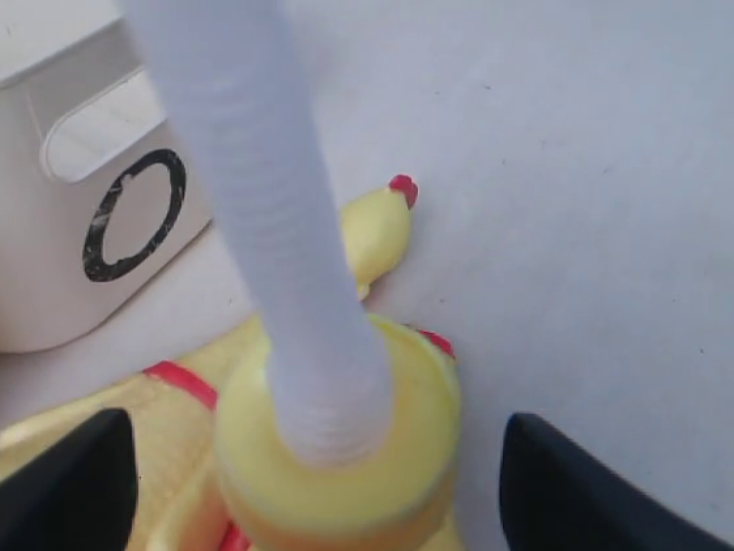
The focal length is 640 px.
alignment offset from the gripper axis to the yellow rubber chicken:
0.04 metres left; 0.07 metres down.
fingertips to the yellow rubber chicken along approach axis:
0.06 metres.
